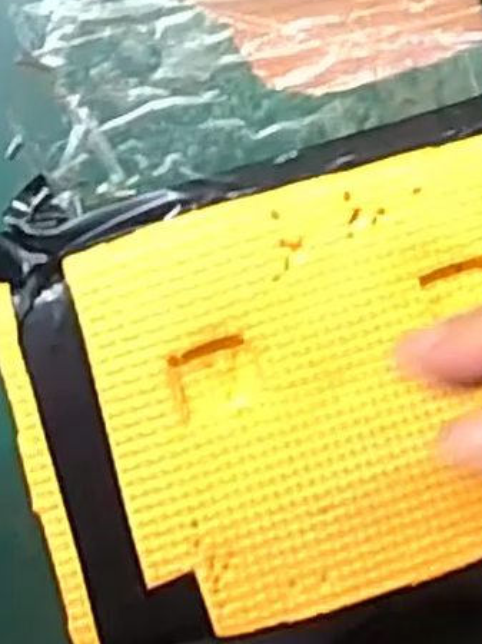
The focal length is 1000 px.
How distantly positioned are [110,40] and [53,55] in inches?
0.71

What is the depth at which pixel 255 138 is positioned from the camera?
0.31 metres

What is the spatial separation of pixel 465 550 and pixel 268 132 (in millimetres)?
138

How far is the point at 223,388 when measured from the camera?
0.30 m

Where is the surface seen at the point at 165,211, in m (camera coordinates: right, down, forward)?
(-0.023, -0.034, 0.306)

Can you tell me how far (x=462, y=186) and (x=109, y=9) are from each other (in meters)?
0.12

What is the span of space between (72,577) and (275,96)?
0.505ft

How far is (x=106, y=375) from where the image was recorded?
11.48 inches

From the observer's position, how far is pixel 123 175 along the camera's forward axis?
30.6 cm

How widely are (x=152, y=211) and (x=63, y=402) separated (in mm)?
63

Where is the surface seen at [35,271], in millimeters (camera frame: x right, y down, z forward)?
(-60, -15, 295)

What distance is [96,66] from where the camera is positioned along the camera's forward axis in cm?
30.3

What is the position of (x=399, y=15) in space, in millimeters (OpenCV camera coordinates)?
(50, -97, 309)

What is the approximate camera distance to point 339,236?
0.29 m

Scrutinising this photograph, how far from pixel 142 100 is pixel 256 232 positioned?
0.06 meters

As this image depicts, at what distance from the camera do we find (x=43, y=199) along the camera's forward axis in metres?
0.30

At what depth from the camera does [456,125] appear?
0.31 metres

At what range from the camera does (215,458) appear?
0.973 feet
